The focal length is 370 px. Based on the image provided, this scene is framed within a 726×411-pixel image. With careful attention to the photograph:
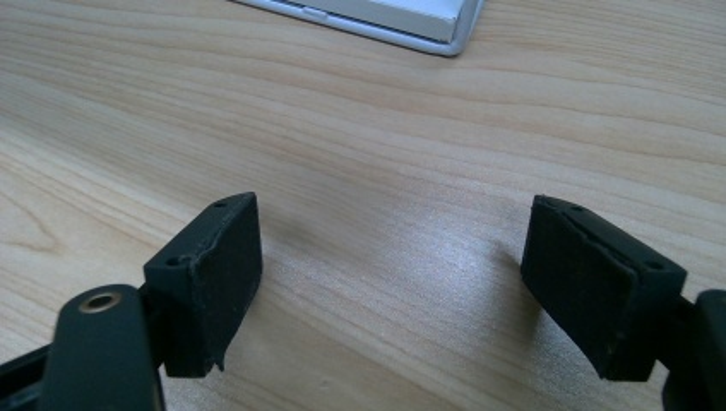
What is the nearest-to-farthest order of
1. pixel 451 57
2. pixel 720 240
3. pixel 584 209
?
1. pixel 584 209
2. pixel 720 240
3. pixel 451 57

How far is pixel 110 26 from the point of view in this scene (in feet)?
0.495

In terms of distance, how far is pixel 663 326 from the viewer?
0.203 feet

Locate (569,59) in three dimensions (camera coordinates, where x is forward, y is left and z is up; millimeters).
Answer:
(144, -81, 57)

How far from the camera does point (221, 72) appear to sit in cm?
14.0

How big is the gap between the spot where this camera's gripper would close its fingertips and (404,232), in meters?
0.004

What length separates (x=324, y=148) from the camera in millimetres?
124

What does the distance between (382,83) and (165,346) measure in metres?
0.110

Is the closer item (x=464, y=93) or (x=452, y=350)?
(x=452, y=350)

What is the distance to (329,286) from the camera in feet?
0.340

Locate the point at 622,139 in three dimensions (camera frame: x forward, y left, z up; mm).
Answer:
(127, -90, 23)

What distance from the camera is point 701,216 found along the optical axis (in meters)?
0.114

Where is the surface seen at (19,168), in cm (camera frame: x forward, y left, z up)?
(12.0, 11.1, 1.2)

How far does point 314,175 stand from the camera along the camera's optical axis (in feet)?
0.393

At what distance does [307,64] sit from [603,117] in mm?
110

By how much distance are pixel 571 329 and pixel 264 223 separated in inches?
3.29

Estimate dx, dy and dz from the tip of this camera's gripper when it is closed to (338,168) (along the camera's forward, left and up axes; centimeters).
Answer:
(0.8, 1.7, 1.8)

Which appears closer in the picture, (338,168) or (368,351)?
(368,351)

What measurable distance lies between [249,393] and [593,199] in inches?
4.51

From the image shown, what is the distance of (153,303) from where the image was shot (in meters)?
0.062

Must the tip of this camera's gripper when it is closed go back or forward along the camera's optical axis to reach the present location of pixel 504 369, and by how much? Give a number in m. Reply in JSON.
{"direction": "back", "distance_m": 0.018}

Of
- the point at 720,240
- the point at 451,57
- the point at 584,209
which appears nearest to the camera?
the point at 584,209

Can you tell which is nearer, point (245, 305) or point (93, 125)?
point (245, 305)

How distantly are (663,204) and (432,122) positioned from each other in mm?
77

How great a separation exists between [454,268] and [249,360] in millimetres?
60

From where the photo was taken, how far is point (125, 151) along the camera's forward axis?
12.3cm

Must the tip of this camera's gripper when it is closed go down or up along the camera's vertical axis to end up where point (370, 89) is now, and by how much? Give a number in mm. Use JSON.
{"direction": "up", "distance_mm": 49}
